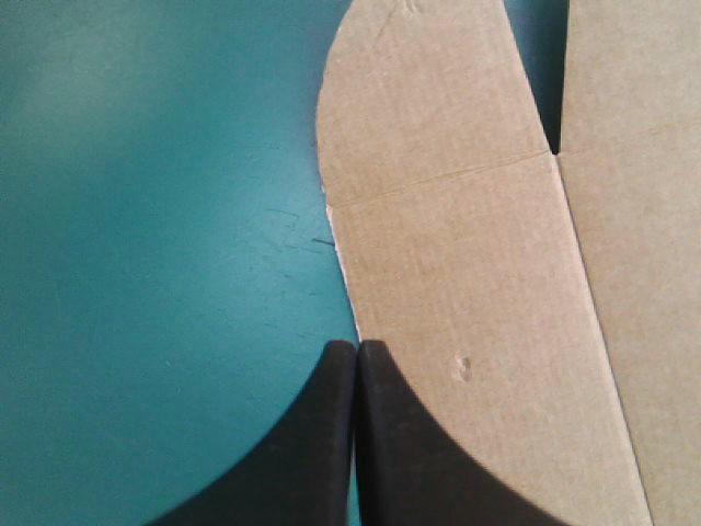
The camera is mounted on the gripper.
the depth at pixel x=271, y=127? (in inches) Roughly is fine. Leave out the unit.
10
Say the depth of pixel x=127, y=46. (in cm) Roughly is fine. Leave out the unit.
25
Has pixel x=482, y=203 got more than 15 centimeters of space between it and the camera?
yes
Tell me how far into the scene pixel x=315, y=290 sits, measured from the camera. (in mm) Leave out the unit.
255
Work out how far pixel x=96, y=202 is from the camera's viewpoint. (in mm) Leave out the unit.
260
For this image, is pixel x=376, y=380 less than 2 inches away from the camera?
no
